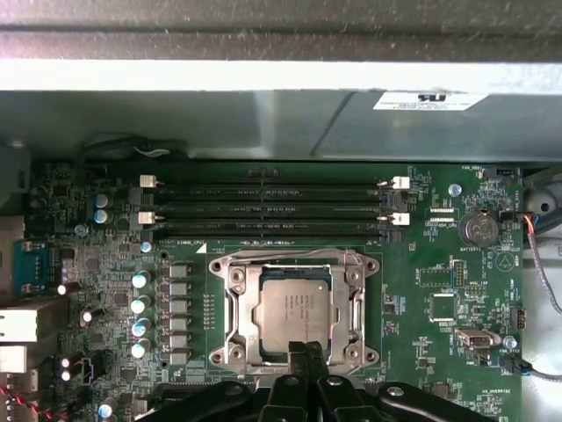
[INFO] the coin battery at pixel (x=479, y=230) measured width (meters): 0.023
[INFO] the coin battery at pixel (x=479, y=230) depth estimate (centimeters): 20.9
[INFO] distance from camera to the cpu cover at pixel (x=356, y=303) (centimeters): 20.5
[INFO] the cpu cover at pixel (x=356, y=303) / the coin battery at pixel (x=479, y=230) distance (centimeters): 8.7
